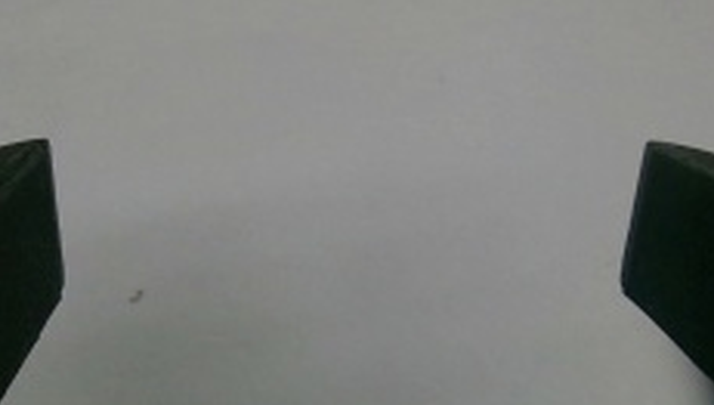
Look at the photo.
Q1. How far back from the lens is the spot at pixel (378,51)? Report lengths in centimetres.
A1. roughly 22.6 cm

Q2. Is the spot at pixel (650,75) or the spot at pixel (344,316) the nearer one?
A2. the spot at pixel (344,316)

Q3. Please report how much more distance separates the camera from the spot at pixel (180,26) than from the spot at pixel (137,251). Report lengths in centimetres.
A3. roughly 4.3 cm

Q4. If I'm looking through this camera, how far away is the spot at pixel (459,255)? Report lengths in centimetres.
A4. roughly 19.2 cm

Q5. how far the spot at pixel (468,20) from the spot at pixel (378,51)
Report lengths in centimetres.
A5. roughly 4.2 cm

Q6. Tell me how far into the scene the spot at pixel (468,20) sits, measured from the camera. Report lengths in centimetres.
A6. roughly 24.6 cm

